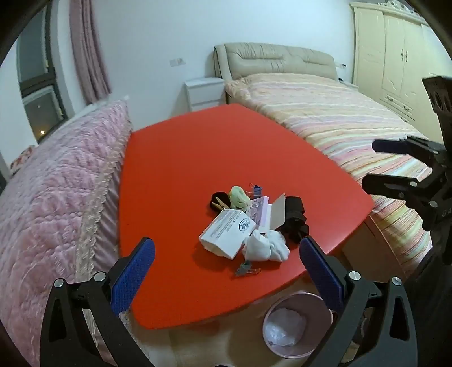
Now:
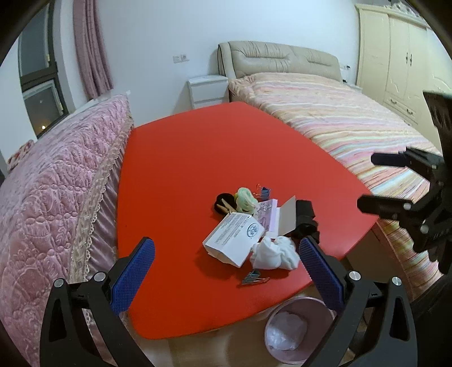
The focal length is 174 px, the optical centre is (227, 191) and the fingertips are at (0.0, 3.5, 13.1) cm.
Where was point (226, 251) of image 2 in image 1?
[220, 244]
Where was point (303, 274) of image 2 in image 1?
[293, 266]
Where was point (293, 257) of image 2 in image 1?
[283, 249]
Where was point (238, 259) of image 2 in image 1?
[230, 251]
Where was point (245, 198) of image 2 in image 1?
[238, 196]
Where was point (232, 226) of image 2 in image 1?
[225, 221]
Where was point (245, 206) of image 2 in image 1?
[238, 203]
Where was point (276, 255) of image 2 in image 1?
[265, 247]
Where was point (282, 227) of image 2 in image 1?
[272, 222]
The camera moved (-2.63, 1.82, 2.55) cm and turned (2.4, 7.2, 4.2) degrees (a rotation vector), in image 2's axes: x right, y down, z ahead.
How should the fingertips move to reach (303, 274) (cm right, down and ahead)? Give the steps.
Same point in image 1: (293, 266)
Lens distortion: significant, but it mostly cancels in the depth
Corrected for the turn = (293, 266) rotated by (-2.4, -7.2, -4.2) degrees = (275, 267)
Shift in x = 275 − 303 = -28 px
Pixels from centre = 275 − 227 = 48 px
Depth = (focal length × move right − pixels from centre × move ahead) / shift = (174 × (-2.63) − 48 × 2.55) / (-28) = (-457.62 − 122.4) / (-28) = -580.02 / (-28) = 20.7 cm
Right of the camera ≈ 10.5 cm
Down from the camera ≈ 11.7 cm
From the fingertips = (right, down, depth) − fingertips = (10.5, 11.7, 20.7) − (0.0, 3.5, 13.1) = (10.5, 8.2, 7.6) cm
Is that point where the fingertips would close? no
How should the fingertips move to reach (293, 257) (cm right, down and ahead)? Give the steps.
Same point in image 1: (283, 249)
Lens distortion: significant, but it mostly cancels in the depth
Corrected for the turn = (283, 249) rotated by (-2.4, -7.2, -4.2) degrees = (265, 252)
Shift in x = 265 − 293 = -28 px
Pixels from centre = 265 − 227 = 38 px
Depth = (focal length × move right − pixels from centre × move ahead) / shift = (174 × (-2.63) − 38 × 2.55) / (-28) = (-457.62 − 96.9) / (-28) = -554.52 / (-28) = 19.8 cm
Right of the camera ≈ 8.3 cm
Down from the camera ≈ 8.4 cm
From the fingertips = (right, down, depth) − fingertips = (8.3, 8.4, 19.8) − (0.0, 3.5, 13.1) = (8.3, 4.9, 6.7) cm
Is that point where the fingertips would close? no
